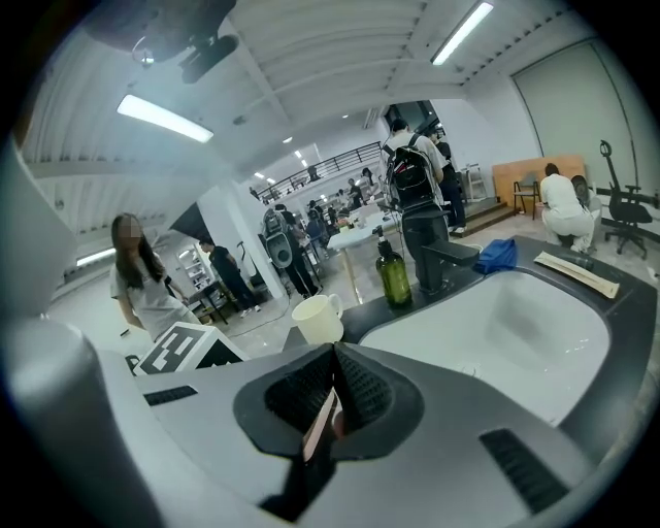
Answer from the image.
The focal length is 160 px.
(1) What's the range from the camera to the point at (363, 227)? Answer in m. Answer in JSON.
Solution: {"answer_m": 1.90}
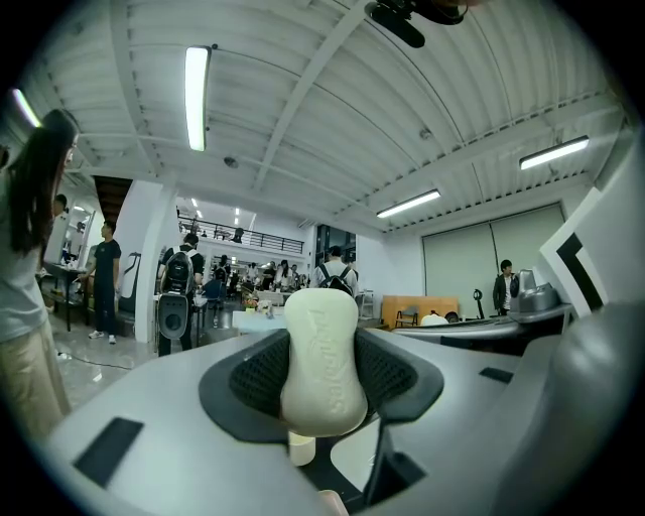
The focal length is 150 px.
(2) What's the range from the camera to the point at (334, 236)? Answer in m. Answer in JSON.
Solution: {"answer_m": 6.21}
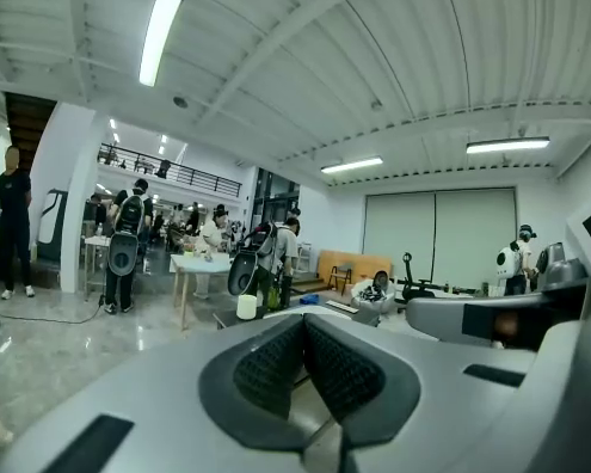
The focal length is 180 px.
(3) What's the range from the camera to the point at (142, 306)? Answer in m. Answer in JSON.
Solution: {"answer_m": 2.04}
